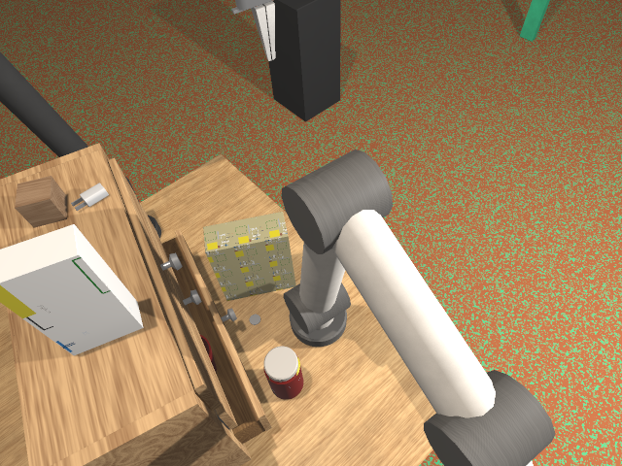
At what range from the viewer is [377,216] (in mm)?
507

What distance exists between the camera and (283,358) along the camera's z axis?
776 millimetres

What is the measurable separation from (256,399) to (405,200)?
145.1 cm

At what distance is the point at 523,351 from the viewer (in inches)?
62.60

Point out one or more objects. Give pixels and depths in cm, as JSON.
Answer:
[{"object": "jar", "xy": [284, 372], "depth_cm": 76.2}, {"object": "block", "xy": [41, 201], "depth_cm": 61.7}, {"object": "box", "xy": [66, 290], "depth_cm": 44.1}]

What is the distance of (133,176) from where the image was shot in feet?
7.22

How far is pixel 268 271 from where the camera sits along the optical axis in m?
0.92

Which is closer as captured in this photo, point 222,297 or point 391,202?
point 391,202

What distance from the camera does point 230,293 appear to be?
961 mm

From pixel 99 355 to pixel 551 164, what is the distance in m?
2.16

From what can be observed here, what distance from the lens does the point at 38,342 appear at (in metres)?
0.54

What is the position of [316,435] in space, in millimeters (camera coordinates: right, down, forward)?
(10, 374, 814)

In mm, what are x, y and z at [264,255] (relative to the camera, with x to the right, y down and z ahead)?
(-91, 45, 872)

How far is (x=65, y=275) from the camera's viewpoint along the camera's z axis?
16.69 inches

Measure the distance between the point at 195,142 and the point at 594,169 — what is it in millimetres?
1962

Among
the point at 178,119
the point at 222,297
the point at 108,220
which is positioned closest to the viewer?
the point at 108,220

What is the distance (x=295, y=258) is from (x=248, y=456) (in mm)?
433

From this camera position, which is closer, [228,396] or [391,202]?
[391,202]
